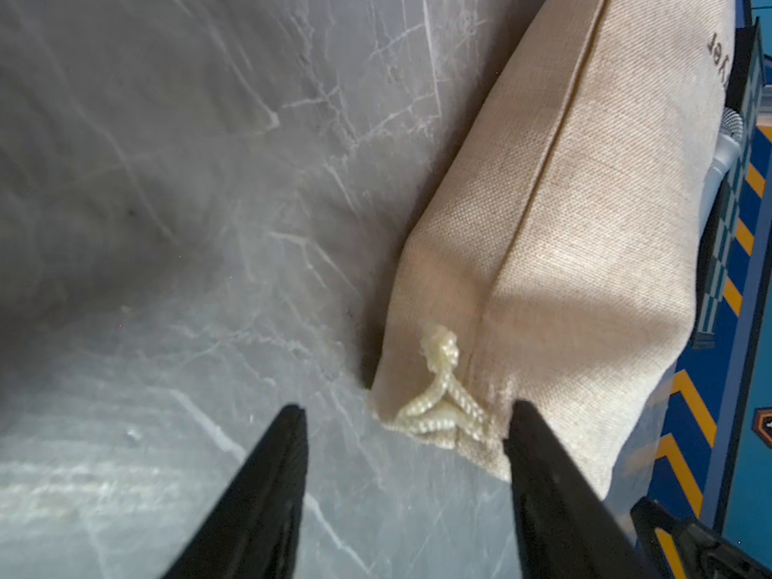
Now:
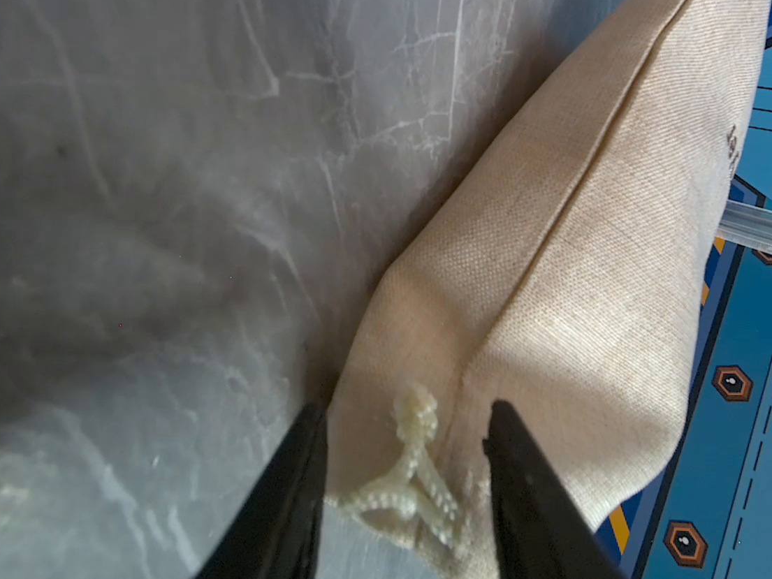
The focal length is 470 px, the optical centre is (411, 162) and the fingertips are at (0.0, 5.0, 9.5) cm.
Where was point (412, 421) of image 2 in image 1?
[438, 354]
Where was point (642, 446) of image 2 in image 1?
[652, 342]
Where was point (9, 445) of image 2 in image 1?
[146, 420]
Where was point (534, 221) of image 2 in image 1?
[523, 172]
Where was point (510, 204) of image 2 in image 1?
[500, 161]
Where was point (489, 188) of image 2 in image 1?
[481, 151]
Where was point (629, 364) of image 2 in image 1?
[632, 276]
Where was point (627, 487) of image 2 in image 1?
[639, 377]
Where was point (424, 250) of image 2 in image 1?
[434, 217]
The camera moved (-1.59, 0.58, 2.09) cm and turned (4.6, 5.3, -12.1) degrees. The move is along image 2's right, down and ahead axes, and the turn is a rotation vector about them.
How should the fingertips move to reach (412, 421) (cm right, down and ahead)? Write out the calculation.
In image 1: (438, 354)
Lens distortion: small
With the camera's turn undone = (438, 354) rotated by (-4.6, -5.3, 12.1) degrees = (348, 397)
Parallax in x = 348 - 412 = -64 px
Pixels from centre = 348 - 411 = -63 px
Depth = (focal length * move right - pixels from centre * move ahead) / parallax = (470 * (-1.59) - (-63) * 2.09) / (-64) = (-747.3 - (-131.67)) / (-64) = -615.63 / (-64) = 9.6 cm
Right of the camera ≈ 0.0 cm
Down from the camera ≈ 5.0 cm
Offset = (right, down, depth) - fingertips = (0.0, 5.0, 9.6) - (0.0, 5.0, 9.5) = (0.0, 0.0, 0.1) cm
If I closed now, would that point be between the fingertips? yes
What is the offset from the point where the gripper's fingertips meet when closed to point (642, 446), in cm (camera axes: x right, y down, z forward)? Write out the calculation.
In image 1: (652, 342)
Lens distortion: small
With the camera's turn undone = (652, 342) rotated by (-4.6, -5.3, 12.1) degrees = (561, 421)
Parallax in x = 561 - 642 = -81 px
Pixels from centre = 561 - 411 = 150 px
Depth = (focal length * move right - pixels from centre * move ahead) / parallax = (470 * (-1.59) - 150 * 2.09) / (-81) = (-747.3 - 313.5) / (-81) = -1060.8 / (-81) = 13.1 cm
Right of the camera ≈ 6.5 cm
Down from the camera ≈ 7.4 cm
Offset = (right, down, depth) - fingertips = (6.5, 7.4, 13.1) - (0.0, 5.0, 9.5) = (6.5, 2.4, 3.6) cm
If I closed now, would that point be between the fingertips? no
